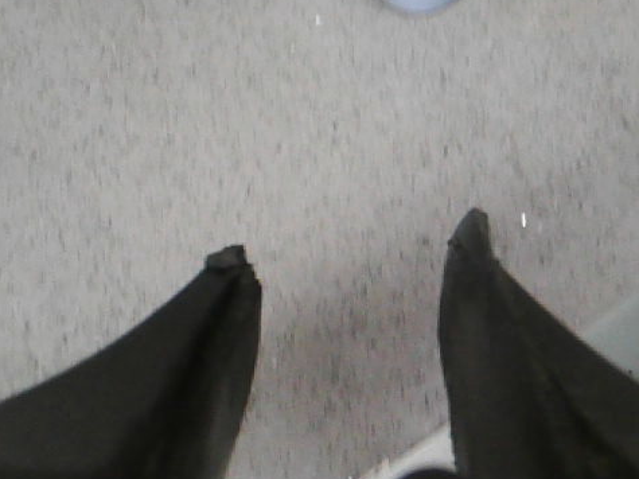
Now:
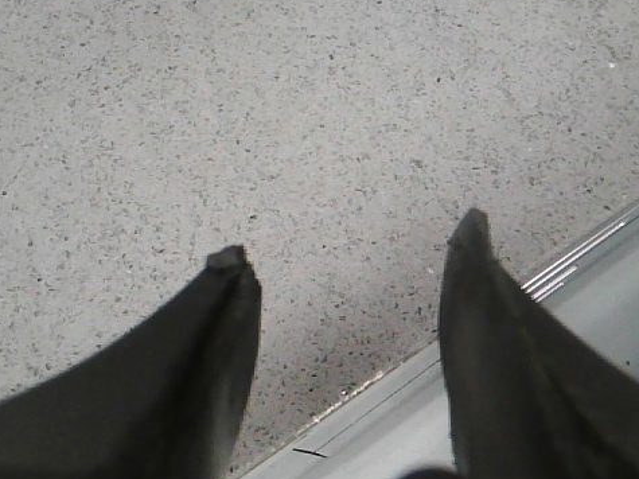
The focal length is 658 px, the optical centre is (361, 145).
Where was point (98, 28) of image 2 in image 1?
[94, 96]
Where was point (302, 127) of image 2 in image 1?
[304, 204]
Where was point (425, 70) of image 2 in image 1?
[432, 143]
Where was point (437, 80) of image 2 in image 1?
[444, 153]
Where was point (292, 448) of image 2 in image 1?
out of view
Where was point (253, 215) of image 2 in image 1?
hidden
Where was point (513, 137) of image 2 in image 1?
[523, 217]
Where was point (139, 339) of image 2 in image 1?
on the gripper
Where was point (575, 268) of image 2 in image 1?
hidden
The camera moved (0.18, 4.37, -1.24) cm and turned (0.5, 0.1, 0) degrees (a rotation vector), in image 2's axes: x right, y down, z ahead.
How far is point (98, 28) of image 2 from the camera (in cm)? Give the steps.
Same point in image 1: (94, 96)
Lens distortion: small
Corrected for the turn = (94, 96) rotated by (-0.5, -0.1, 0) degrees = (93, 102)
Shift in y = 102 − 28 = 74 px
Pixels from centre = 102 − 145 = -43 px
Depth = (focal length × move down − pixels from centre × move ahead) / shift = (658 × 4.37 − (-43) × (-1.24)) / 74 = (2875.46 − 53.32) / 74 = 2822.14 / 74 = 38.1 cm
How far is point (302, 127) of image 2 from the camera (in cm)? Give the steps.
Same point in image 1: (304, 204)
Lens distortion: small
Corrected for the turn = (304, 204) rotated by (-0.5, -0.1, 0) degrees = (303, 210)
Shift in y = 210 − 127 = 83 px
Pixels from centre = 210 − 145 = 65 px
Depth = (focal length × move down − pixels from centre × move ahead) / shift = (658 × 4.37 − 65 × (-1.24)) / 83 = (2875.46 − (-80.6)) / 83 = 2956.06 / 83 = 35.6 cm
